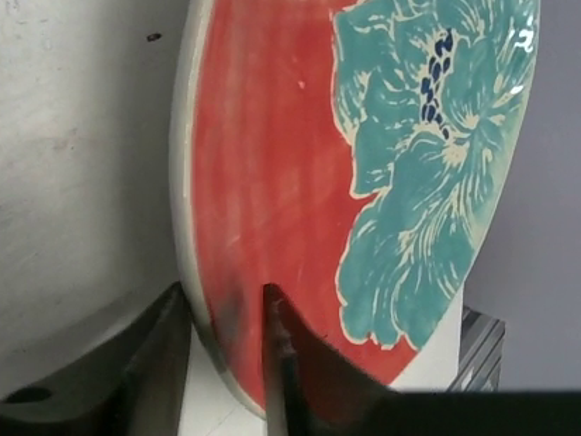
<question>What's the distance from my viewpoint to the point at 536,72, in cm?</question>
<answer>roughly 31.9 cm</answer>
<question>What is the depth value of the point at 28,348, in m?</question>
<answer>roughly 0.128 m</answer>
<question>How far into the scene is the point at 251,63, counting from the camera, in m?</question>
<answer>roughly 0.146 m</answer>
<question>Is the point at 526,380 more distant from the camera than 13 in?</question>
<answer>yep</answer>
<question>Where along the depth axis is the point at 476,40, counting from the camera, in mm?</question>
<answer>roughly 245 mm</answer>
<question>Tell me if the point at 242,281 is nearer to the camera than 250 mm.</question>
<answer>yep</answer>
